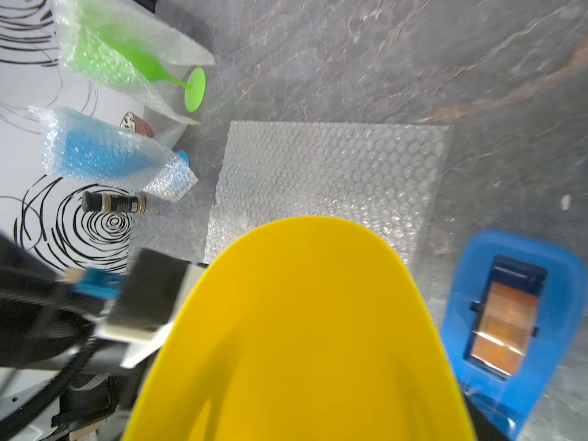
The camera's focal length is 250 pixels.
Q1. Estimate depth: the spot at column 372, row 216.
A: 0.127 m
B: 0.227 m
A1. B: 0.227 m

Q2. The spot at column 390, row 214 vs the spot at column 184, row 27: is the first one nearer the camera?
A: Yes
B: No
A2. A: Yes

Q3. Find the distance between the spot at column 163, row 171 and the camera.
A: 0.255 m
B: 0.453 m
C: 0.143 m
D: 0.806 m
A3. B: 0.453 m

Q4. What is the depth value of the spot at column 480, row 49?
A: 0.177 m
B: 0.057 m
C: 0.101 m
A4. A: 0.177 m

Q5. For this image, determine the depth of the spot at column 449, row 265.
A: 0.095 m
B: 0.183 m
A5. B: 0.183 m

